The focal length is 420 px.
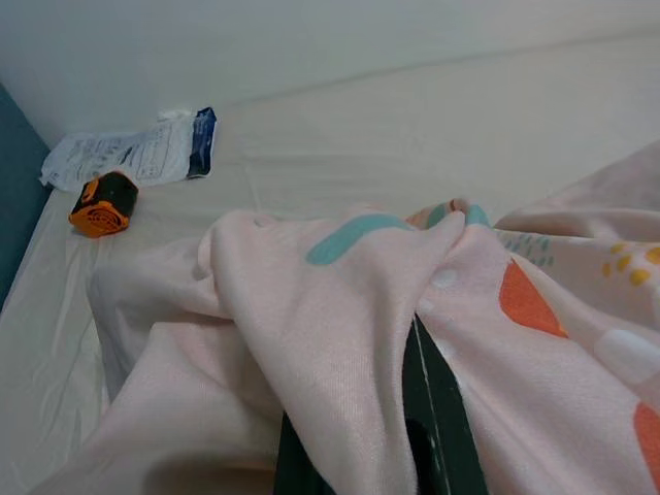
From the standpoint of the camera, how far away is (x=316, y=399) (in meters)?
0.068

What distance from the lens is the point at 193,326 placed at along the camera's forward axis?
0.115m

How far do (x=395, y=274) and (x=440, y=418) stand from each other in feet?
0.111

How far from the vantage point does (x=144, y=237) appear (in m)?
0.636

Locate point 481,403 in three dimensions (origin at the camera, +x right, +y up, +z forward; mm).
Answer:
(29, -32, 85)

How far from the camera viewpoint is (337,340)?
78mm

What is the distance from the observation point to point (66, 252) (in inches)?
24.92

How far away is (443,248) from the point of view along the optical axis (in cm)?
10.7

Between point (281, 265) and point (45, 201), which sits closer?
point (281, 265)

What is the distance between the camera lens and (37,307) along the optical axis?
56.5 centimetres

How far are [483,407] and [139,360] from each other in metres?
0.086

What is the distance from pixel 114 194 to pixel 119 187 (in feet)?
0.065

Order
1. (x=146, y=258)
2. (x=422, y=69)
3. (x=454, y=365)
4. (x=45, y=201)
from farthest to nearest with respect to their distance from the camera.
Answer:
(x=422, y=69) > (x=45, y=201) > (x=146, y=258) > (x=454, y=365)

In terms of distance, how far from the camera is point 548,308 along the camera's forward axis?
107 millimetres

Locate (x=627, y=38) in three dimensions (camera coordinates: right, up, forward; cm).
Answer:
(61.7, 44.0, 88.8)

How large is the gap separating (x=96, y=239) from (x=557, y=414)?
0.700 meters

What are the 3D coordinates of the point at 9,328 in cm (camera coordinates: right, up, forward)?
(-42.4, -10.6, 54.6)

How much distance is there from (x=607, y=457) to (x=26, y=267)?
29.05 inches

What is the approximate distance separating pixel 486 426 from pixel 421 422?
2.4cm

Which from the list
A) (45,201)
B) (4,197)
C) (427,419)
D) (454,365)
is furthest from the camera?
(45,201)

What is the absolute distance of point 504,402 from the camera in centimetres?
8.6

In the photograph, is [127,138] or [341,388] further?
[127,138]

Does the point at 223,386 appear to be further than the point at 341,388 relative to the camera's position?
Yes
